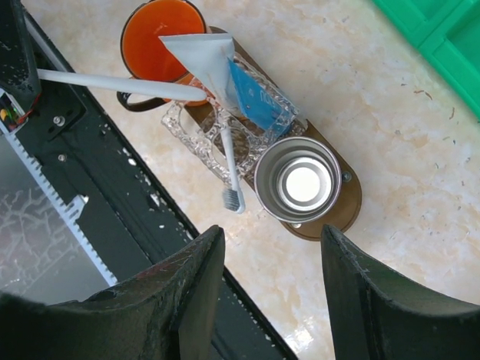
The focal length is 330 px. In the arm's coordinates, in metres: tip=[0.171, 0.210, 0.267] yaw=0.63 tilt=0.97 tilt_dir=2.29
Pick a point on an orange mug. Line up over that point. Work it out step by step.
Orange mug: pixel (164, 17)
Where the gripper would land: (296, 225)
Gap right in the image: about -0.135 m
Gap up in the image: about 0.209 m
Image right, in the arm's axes = (cos(yaw), sin(yaw)) = (cos(0.63), sin(0.63)) = (0.808, 0.589)
Image up, in the arm's axes = (-sin(yaw), cos(yaw)) = (-0.589, 0.808)
Move = gap right * image right + gap up * image up = -0.135 * (0.808, 0.589) + 0.209 * (-0.589, 0.808) = (-0.232, 0.089) m
New position = tip + move = (0.171, 0.210) + (-0.232, 0.089) = (-0.061, 0.299) m
Length of the move = sqrt((-0.232)^2 + 0.089^2) = 0.248 m
Lined up before the move (within 0.02 m)? 0.248 >= 0.02, so no
